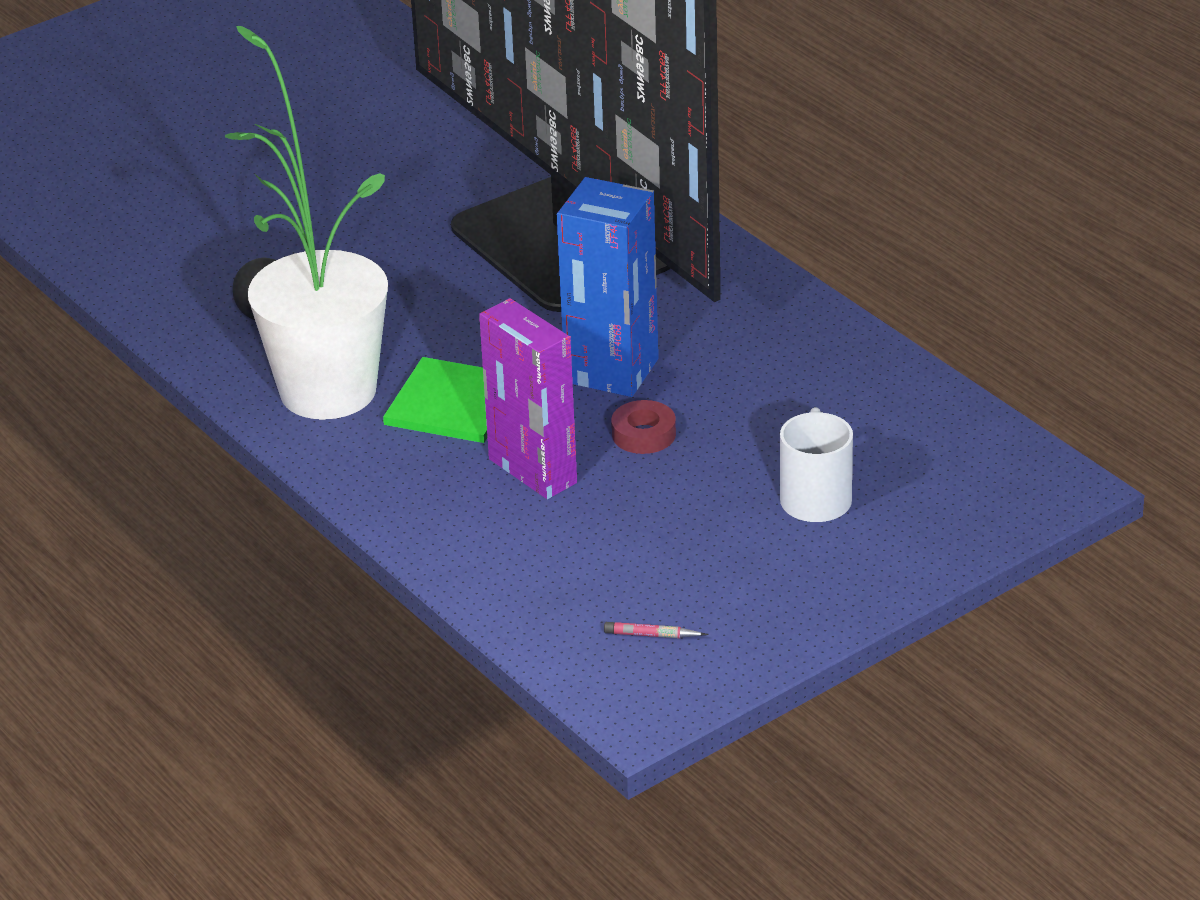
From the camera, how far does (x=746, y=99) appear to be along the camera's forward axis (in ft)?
17.206

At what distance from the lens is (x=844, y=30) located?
540.4 centimetres

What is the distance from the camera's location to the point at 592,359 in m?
3.381

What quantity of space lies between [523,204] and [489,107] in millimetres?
112

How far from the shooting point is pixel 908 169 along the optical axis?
16.626ft

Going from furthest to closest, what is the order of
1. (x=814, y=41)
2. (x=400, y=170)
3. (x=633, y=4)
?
(x=814, y=41) > (x=400, y=170) > (x=633, y=4)

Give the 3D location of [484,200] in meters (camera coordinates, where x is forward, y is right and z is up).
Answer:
(3.690, -0.127, 0.274)

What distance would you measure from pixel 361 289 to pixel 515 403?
0.222 metres

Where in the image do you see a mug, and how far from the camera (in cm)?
[816, 466], 317.8 cm

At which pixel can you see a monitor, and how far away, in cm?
[586,120], 345.8 cm

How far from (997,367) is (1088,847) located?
0.953m

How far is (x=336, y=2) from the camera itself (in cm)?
405.1

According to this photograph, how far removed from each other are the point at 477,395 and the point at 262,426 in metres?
0.218

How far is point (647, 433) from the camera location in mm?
3309

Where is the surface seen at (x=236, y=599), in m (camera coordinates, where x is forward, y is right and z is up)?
(4.307, -0.465, -0.191)

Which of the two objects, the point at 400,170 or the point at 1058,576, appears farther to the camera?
the point at 1058,576

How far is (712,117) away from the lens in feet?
10.637

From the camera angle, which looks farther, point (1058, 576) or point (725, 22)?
point (725, 22)

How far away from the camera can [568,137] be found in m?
3.505
